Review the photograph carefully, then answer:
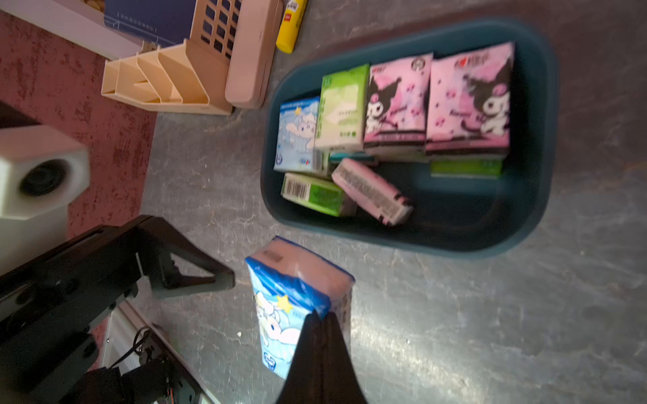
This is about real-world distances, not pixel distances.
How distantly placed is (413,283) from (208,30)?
428 mm

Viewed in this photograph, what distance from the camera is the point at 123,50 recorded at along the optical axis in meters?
0.422

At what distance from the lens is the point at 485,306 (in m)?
0.202

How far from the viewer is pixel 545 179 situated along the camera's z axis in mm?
138

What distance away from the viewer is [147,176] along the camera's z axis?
545mm

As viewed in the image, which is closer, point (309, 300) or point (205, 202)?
point (309, 300)

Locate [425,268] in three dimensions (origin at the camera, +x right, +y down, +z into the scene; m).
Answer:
(0.107, 0.067, 0.228)

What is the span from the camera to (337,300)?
0.090 m

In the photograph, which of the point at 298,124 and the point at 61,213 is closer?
the point at 61,213

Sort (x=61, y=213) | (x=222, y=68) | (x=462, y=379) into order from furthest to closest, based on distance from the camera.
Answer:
(x=222, y=68) > (x=462, y=379) > (x=61, y=213)

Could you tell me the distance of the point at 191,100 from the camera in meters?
0.407

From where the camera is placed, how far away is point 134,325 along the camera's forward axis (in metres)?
0.527

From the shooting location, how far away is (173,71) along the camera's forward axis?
1.238 ft

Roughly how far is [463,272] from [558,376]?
0.294 ft

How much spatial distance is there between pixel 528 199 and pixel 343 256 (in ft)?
0.582

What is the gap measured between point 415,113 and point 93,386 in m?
0.560

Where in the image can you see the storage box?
[384, 237]

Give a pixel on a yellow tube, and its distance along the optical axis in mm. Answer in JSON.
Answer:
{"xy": [290, 24], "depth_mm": 318}

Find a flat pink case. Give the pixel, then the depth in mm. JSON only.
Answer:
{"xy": [252, 56], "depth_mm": 342}

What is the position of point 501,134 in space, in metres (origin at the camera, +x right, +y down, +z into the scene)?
(0.126, -0.040, 0.156)
